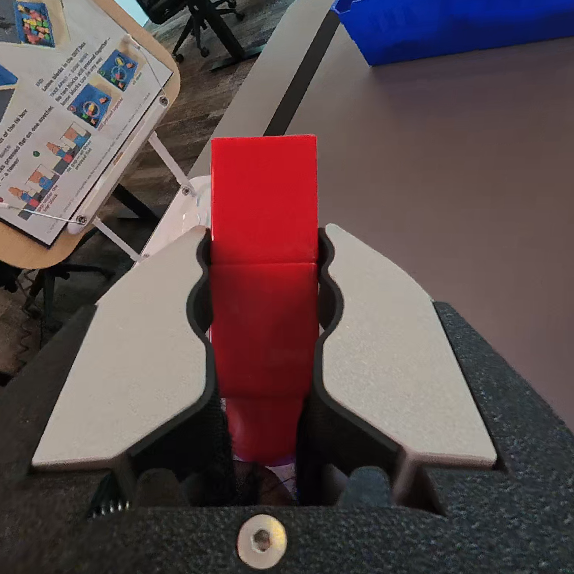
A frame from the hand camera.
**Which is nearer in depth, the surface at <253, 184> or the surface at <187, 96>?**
surface at <253, 184>

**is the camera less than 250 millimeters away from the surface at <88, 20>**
no

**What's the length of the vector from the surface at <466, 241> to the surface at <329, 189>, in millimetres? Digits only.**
182

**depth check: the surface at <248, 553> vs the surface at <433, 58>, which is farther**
surface at <433, 58>

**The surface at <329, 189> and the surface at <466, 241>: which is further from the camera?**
surface at <329, 189>

